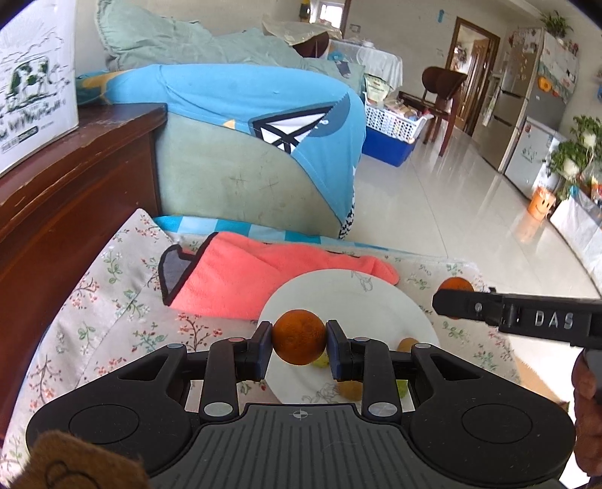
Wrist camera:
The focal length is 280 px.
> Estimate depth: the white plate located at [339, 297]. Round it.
About 33 cm
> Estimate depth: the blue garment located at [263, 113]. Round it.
About 34 cm
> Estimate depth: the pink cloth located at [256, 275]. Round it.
About 32 cm
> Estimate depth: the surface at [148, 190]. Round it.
About 39 cm
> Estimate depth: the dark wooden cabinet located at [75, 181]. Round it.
About 22 cm
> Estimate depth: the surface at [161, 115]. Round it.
About 34 cm
